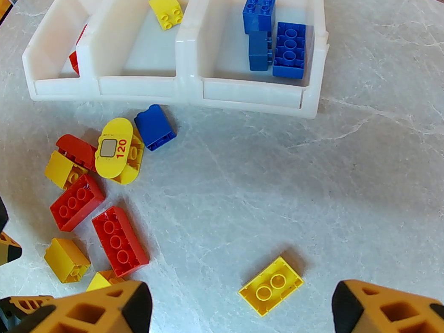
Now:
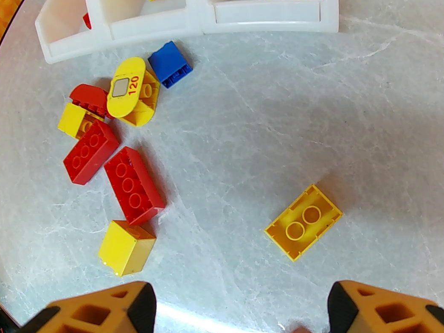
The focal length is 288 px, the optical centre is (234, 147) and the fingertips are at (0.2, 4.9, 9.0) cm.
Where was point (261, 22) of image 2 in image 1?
[245, 103]
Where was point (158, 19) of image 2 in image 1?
[147, 83]
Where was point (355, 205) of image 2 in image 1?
[314, 271]
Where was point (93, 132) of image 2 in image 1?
[80, 185]
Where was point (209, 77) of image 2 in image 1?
[191, 146]
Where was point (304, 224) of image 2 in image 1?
[272, 288]
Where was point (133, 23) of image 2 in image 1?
[123, 82]
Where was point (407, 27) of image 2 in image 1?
[380, 108]
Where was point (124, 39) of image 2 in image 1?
[112, 95]
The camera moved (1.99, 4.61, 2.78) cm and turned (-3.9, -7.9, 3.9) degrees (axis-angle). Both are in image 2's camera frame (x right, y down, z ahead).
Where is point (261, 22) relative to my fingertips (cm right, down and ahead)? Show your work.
Match in image 1: (245, 103)
Lens distortion: too large to triangulate
Estimated depth ≈ 22.4 cm
Right of the camera ≈ 2.2 cm
Down from the camera ≈ -10.5 cm
From the fingertips = (right, down, depth) - fingertips = (2.2, -10.5, 22.4) - (0.2, 4.9, 9.0) = (2.0, -15.4, 13.4) cm
Between the fingers? no
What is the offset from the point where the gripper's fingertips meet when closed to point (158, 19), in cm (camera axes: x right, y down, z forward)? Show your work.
Match in image 1: (147, 83)
Lens distortion: too large to triangulate
Estimated depth ≈ 24.6 cm
Right of the camera ≈ -7.3 cm
Down from the camera ≈ -12.2 cm
From the fingertips = (right, down, depth) - fingertips = (-7.3, -12.2, 24.6) - (0.2, 4.9, 9.0) = (-7.5, -17.1, 15.6) cm
Between the fingers? no
